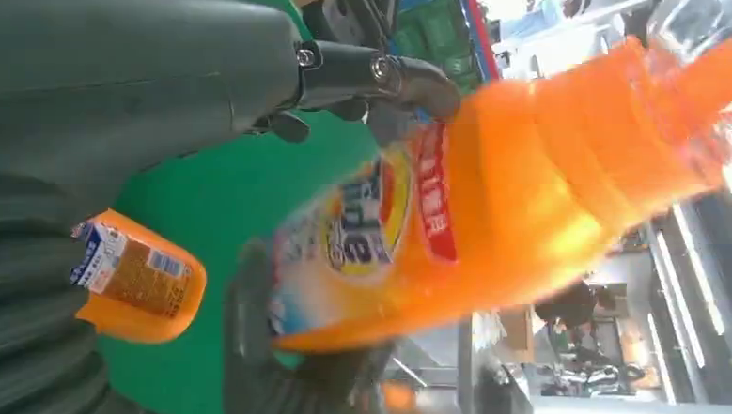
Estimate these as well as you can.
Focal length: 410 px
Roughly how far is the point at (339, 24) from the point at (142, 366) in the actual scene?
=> They're about 69.9 centimeters apart.
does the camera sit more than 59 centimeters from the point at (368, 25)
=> Yes.
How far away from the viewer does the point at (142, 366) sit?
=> About 37.1 centimeters from the camera.
